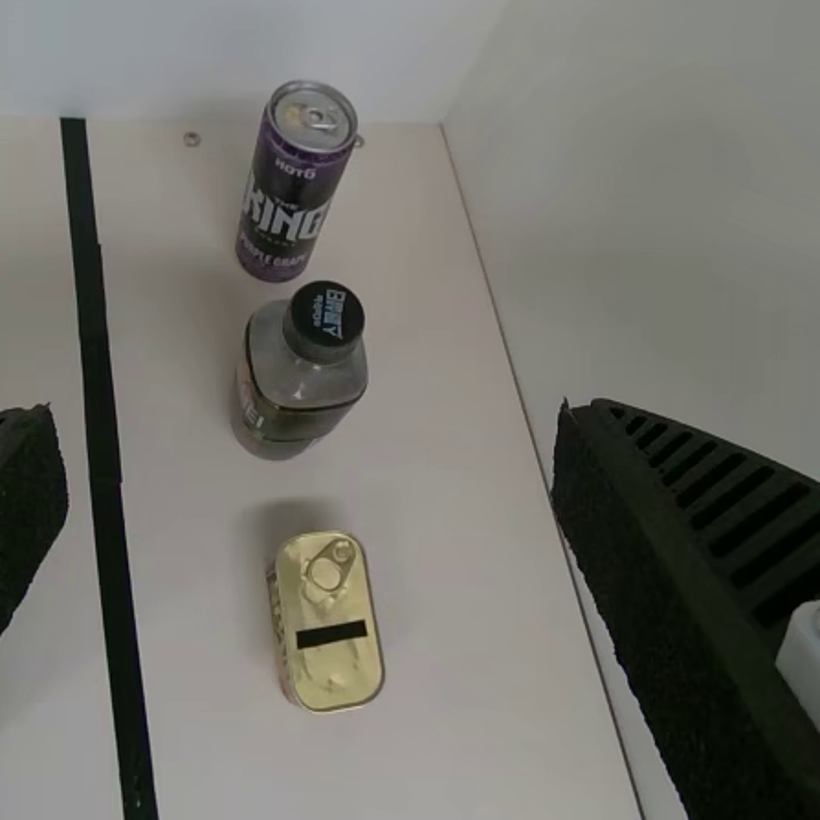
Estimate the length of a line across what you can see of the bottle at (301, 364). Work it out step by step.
Physical size ~ 6.9 cm
Edges: (242, 369), (366, 360)
Apparent size = sqrt((366 - 242)**2 + (369 - 360)**2) = 124 px
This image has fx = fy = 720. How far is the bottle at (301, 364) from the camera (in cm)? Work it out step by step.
Depth = focal length * physical size / apparent size = 720 * 6.9 / 124 = 40.1 cm
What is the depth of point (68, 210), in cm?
52.4
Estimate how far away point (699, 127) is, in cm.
38.8
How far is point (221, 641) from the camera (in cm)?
44.3
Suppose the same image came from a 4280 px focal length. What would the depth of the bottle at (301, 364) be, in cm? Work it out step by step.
Depth = focal length * physical size / apparent size = 4280 * 6.9 / 124 = 238.2 cm
